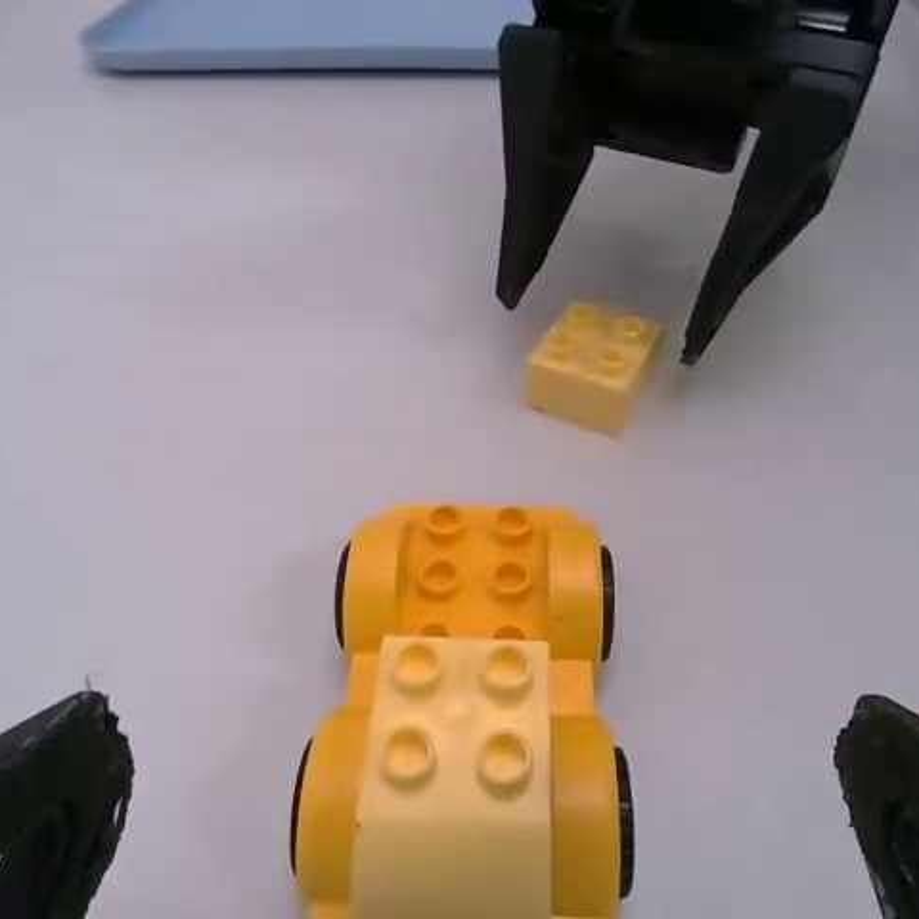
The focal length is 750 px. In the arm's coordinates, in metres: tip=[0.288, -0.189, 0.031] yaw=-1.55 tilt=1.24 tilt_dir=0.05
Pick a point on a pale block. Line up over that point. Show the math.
Pale block: pixel (456, 822)
Where the gripper would land: (496, 832)
Offset right in the image: about -0.006 m
Offset up in the image: about 0.002 m
Image right, in the arm's axes = (cos(yaw), sin(yaw)) = (cos(-1.55), sin(-1.55)) = (0.021, -1.000)
Image up, in the arm's axes = (-sin(yaw), cos(yaw)) = (1.000, 0.021)
Move = offset right * image right + offset up * image up = -0.006 * (0.021, -1.000) + 0.002 * (1.000, 0.021) = (0.002, 0.006) m
Goal = tip + move = (0.288, -0.189) + (0.002, 0.006) = (0.290, -0.183) m
Distance to move = sqrt(0.002^2 + 0.006^2) = 0.006 m
Lined up before moving (within 0.02 m)? 0.006 < 0.02, so yes
